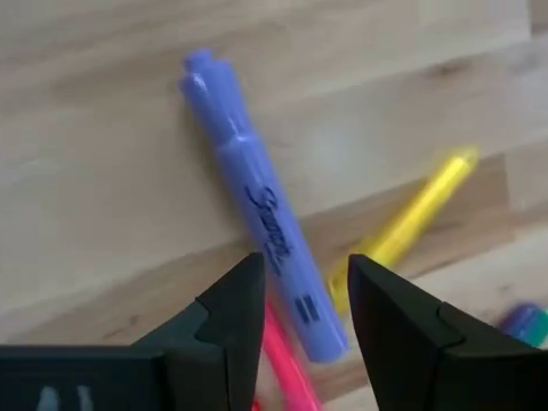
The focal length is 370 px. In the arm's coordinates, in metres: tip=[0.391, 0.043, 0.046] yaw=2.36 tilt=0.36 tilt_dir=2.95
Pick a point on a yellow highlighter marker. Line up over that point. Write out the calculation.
Yellow highlighter marker: at (413, 216)
Where the gripper would land: (287, 253)
Error right in the picture ≈ 0.055 m
Error up in the picture ≈ 0.010 m
Picture right, in the arm's axes = (cos(yaw), sin(yaw)) = (cos(2.36), sin(2.36)) = (-0.710, 0.704)
Picture up, in the arm's axes = (-sin(yaw), cos(yaw)) = (-0.704, -0.710)
Move = error right × picture right + error up × picture up = 0.055 × (-0.710, 0.704) + 0.010 × (-0.704, -0.710) = (-0.046, 0.032) m
Goal = tip + move = (0.391, 0.043) + (-0.046, 0.032) = (0.345, 0.075) m
Length of the move = √((-0.046)² + 0.032²) = 0.056 m
Already lined up (within 0.02 m)? 0.056 ≥ 0.02, so no
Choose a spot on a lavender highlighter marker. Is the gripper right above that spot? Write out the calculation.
Lavender highlighter marker: at (259, 211)
Where the gripper would land: (287, 253)
Error right in the picture ≈ -0.010 m
Error up in the picture ≈ 0.016 m
Picture right, in the arm's axes = (cos(yaw), sin(yaw)) = (cos(2.36), sin(2.36)) = (-0.710, 0.704)
Picture up, in the arm's axes = (-sin(yaw), cos(yaw)) = (-0.704, -0.710)
Move = error right × picture right + error up × picture up = -0.010 × (-0.710, 0.704) + 0.016 × (-0.704, -0.710) = (-0.004, -0.018) m
Goal = tip + move = (0.391, 0.043) + (-0.004, -0.018) = (0.387, 0.025) m
Length of the move = √((-0.004)² + (-0.018)²) = 0.018 m
Lined up (within 0.02 m)? 0.018 < 0.02, so yes
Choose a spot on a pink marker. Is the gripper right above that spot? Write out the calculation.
Pink marker: at (282, 360)
Where the gripper would land: (287, 253)
Error right in the picture ≈ 0.002 m
Error up in the picture ≈ -0.049 m
Picture right, in the arm's axes = (cos(yaw), sin(yaw)) = (cos(2.36), sin(2.36)) = (-0.710, 0.704)
Picture up, in the arm's axes = (-sin(yaw), cos(yaw)) = (-0.704, -0.710)
Move = error right × picture right + error up × picture up = 0.002 × (-0.710, 0.704) + (-0.049) × (-0.704, -0.710) = (0.033, 0.036) m
Goal = tip + move = (0.391, 0.043) + (0.033, 0.036) = (0.424, 0.079) m
Length of the move = √(0.033² + 0.036²) = 0.049 m
Lined up (within 0.02 m)? 0.049 ≥ 0.02, so no
